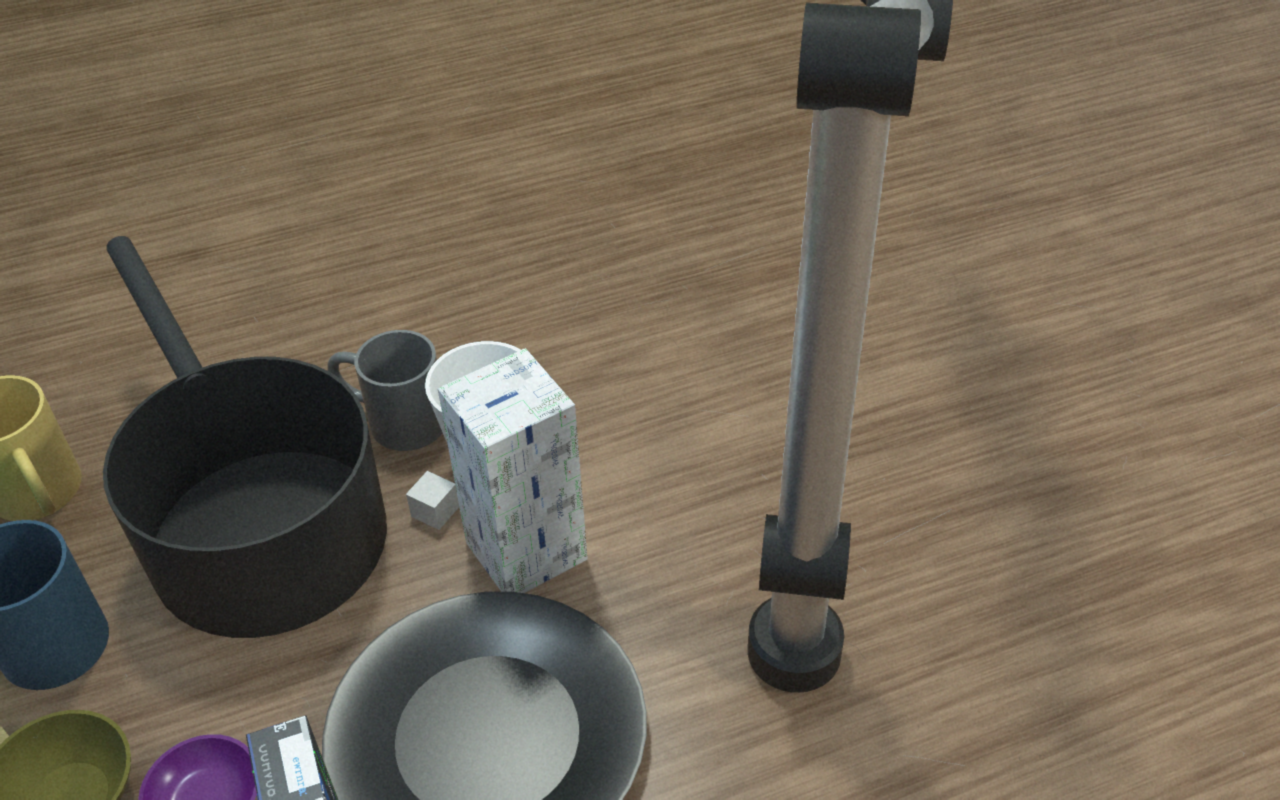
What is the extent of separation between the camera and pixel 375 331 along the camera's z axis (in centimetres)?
129.0

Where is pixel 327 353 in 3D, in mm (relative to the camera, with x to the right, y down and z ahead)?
(-295, -44, 1271)

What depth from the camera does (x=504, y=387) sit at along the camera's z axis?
976 mm

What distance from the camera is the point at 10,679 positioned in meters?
1.021

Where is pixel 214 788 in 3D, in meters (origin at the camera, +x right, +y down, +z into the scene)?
(-0.303, 0.276, 0.957)

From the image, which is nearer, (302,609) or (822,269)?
(822,269)

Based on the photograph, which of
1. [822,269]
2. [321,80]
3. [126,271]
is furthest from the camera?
[321,80]

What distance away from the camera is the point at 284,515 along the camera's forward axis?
1.130 metres

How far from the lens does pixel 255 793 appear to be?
936 mm

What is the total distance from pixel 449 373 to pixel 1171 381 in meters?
0.649

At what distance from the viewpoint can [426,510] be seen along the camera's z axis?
1110 mm

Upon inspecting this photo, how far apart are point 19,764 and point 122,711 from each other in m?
0.078

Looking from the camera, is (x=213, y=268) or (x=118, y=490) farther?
(x=213, y=268)

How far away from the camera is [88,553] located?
43.75 inches

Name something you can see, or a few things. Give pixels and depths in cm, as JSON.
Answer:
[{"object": "pot", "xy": [243, 483], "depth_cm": 115.5}, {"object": "mug", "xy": [395, 404], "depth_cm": 114.0}]

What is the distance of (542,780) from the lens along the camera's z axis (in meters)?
0.956

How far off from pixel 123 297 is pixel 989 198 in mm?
888

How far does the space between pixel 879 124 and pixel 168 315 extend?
671mm
